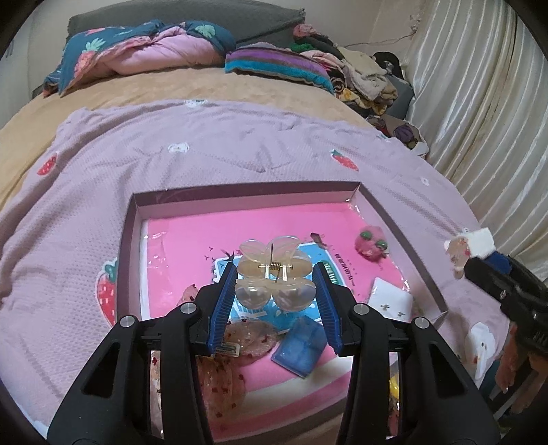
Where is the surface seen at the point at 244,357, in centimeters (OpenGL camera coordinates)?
(-2.0, -9.6, -12.1)

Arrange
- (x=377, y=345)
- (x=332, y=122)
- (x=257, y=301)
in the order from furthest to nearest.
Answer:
(x=332, y=122) → (x=257, y=301) → (x=377, y=345)

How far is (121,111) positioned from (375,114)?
182.2cm

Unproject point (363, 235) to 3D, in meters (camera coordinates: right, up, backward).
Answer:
(0.106, -0.021, -0.233)

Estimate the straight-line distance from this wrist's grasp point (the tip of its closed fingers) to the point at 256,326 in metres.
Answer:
0.05

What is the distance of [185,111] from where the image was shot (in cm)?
38.8

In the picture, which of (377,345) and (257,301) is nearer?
(377,345)

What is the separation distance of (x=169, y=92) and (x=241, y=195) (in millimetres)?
550

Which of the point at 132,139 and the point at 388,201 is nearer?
the point at 132,139

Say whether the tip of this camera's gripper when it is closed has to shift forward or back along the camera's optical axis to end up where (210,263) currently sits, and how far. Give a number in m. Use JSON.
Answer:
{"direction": "forward", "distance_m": 0.061}

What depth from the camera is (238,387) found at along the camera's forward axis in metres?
0.11

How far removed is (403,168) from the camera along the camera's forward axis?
477 millimetres

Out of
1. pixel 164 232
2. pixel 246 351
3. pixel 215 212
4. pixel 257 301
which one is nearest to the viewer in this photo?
pixel 257 301

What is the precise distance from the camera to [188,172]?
26.3cm

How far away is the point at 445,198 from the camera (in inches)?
16.93

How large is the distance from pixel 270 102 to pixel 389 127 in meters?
1.21

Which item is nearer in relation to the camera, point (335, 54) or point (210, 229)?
point (210, 229)

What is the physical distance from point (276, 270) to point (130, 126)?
40.0 cm

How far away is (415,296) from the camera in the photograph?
21.0cm

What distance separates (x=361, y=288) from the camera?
0.21 metres

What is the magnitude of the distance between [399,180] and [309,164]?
0.761 ft

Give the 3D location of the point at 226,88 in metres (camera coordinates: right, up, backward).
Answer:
(-0.161, 0.448, -0.618)

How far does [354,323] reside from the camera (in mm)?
70

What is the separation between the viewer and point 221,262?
19.6 centimetres

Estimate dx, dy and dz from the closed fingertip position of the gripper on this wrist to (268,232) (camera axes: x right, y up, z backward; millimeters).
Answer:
(-6, 19, -105)

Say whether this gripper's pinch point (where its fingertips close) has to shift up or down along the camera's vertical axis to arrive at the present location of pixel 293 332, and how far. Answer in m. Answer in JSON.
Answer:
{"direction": "down", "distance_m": 0.051}

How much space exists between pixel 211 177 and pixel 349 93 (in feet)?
5.21
